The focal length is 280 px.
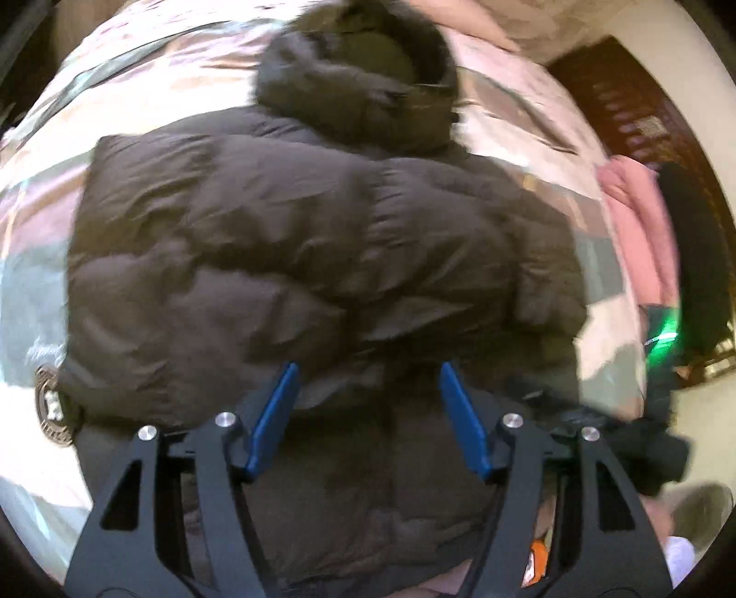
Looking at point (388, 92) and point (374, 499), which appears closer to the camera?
point (374, 499)

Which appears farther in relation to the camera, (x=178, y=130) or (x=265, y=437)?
(x=178, y=130)

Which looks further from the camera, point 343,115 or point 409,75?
point 409,75

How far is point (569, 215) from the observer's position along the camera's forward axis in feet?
1.509

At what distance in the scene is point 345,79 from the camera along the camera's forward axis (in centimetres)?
24.5

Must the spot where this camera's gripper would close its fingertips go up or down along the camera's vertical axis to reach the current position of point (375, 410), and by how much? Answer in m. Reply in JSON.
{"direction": "down", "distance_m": 0.060}

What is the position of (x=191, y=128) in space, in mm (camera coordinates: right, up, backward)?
(-189, 176, -220)

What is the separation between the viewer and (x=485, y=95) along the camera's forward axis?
486 millimetres

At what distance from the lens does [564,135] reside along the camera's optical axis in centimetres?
62.2

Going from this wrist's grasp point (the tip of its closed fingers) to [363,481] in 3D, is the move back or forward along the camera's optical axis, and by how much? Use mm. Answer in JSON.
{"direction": "forward", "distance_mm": 67}

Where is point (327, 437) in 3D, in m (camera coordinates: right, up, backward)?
(-0.031, -0.110, -0.195)

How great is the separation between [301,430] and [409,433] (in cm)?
9.5

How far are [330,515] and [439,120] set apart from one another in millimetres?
432

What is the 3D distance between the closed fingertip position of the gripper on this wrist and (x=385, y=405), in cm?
10.9

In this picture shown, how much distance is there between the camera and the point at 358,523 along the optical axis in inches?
7.21

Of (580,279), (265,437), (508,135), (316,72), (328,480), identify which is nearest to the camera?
(265,437)

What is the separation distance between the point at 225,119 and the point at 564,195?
2.054 ft

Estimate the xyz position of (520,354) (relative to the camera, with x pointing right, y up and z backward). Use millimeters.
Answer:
(176, -71, -286)

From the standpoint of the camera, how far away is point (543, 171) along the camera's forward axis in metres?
0.466

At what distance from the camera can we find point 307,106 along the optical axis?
259 millimetres

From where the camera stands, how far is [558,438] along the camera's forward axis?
0.216ft

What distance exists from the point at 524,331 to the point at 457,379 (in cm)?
24.6

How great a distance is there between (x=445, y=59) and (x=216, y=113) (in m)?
0.302

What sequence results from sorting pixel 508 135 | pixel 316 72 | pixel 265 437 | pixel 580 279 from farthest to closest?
1. pixel 508 135
2. pixel 580 279
3. pixel 316 72
4. pixel 265 437

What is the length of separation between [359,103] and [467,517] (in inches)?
18.04

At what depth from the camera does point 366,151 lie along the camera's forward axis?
0.287m

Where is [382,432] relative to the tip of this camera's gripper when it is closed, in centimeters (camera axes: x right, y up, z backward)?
(1.3, -8.1, -8.5)
